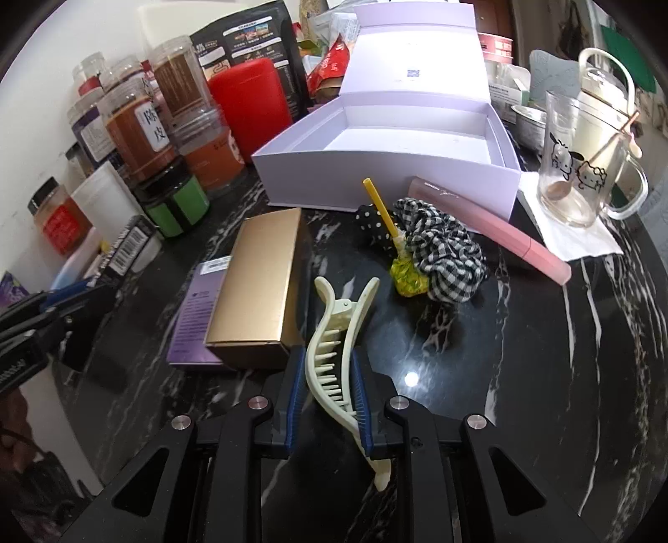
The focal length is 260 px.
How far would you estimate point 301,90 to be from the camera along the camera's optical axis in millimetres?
349

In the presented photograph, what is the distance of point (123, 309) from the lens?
21.0 centimetres

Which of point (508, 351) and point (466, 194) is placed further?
point (466, 194)

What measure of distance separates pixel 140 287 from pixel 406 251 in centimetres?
26.1

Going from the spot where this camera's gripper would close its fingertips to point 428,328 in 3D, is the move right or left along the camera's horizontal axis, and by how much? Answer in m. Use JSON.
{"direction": "right", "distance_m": 0.055}

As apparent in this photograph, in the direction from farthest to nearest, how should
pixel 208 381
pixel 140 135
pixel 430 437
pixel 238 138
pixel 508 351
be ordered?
pixel 238 138
pixel 140 135
pixel 208 381
pixel 508 351
pixel 430 437

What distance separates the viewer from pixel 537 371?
10.1 centimetres

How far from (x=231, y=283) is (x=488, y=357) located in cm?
14.7

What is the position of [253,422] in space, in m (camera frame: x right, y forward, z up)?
(-0.023, 0.069, -0.042)

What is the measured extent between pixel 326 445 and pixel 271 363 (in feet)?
0.169

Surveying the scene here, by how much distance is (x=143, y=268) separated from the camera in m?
0.244

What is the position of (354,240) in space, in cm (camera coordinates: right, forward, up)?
(1.9, 19.1, 3.4)

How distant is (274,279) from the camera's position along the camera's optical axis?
0.131m

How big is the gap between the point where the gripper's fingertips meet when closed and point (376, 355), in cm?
2.5

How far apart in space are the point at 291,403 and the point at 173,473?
4.6 cm

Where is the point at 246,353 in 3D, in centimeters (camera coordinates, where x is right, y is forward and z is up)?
(-4.1, 12.1, -3.4)

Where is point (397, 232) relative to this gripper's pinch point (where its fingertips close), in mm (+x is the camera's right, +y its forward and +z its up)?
(36, 3, 65)

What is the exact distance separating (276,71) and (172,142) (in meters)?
0.171

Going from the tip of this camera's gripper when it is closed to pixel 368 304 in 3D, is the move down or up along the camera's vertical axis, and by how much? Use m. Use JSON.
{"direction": "up", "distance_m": 0.026}

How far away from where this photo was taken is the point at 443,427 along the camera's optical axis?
70 mm

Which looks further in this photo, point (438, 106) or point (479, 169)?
point (438, 106)

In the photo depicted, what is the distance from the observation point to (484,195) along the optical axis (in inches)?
5.64

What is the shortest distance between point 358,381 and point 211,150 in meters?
0.291

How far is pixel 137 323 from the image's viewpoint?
192 mm

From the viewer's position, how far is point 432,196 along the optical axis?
15.1 centimetres

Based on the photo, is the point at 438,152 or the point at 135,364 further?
the point at 438,152

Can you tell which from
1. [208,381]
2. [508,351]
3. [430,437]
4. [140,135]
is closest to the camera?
[430,437]
